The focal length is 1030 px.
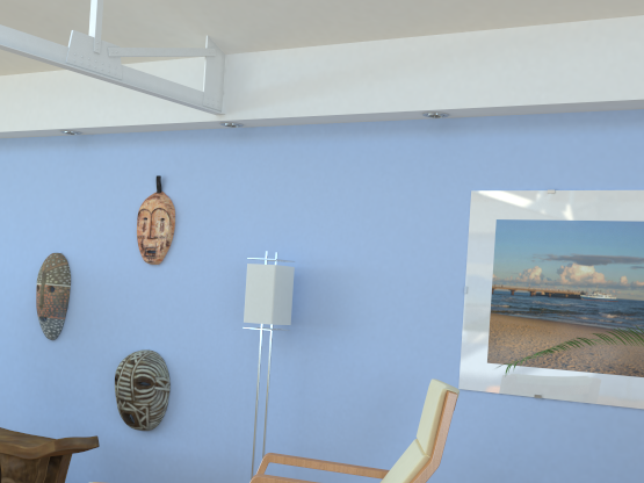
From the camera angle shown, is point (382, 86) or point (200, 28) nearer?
point (382, 86)

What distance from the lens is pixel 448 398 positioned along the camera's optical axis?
152 inches

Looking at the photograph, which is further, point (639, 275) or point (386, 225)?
point (386, 225)

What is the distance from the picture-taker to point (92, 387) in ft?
19.9

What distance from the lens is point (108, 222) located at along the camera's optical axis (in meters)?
6.11

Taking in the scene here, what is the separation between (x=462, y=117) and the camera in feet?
16.3

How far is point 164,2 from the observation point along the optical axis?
5179mm

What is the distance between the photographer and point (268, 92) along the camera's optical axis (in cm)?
533

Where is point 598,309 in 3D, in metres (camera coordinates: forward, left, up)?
(4.53, -1.21, -0.30)

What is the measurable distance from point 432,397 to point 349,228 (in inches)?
48.3

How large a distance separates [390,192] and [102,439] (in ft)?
7.63

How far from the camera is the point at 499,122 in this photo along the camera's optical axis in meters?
4.86

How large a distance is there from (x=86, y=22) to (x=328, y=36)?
138 centimetres

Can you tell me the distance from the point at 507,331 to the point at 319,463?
1076 mm

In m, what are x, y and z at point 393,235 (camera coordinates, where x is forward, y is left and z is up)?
(5.10, -0.35, 0.03)

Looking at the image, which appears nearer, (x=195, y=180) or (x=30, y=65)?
(x=195, y=180)

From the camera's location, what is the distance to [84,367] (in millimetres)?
6118

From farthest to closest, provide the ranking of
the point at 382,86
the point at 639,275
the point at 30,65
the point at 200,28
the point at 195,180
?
the point at 30,65 > the point at 195,180 > the point at 200,28 > the point at 382,86 > the point at 639,275

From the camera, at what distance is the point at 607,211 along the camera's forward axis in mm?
4553

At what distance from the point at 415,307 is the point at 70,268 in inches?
92.5

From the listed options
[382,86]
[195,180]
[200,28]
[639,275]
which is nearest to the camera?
[639,275]

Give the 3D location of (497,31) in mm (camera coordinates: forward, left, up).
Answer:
(4692, -784, 935)

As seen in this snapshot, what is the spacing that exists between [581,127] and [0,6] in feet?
10.3
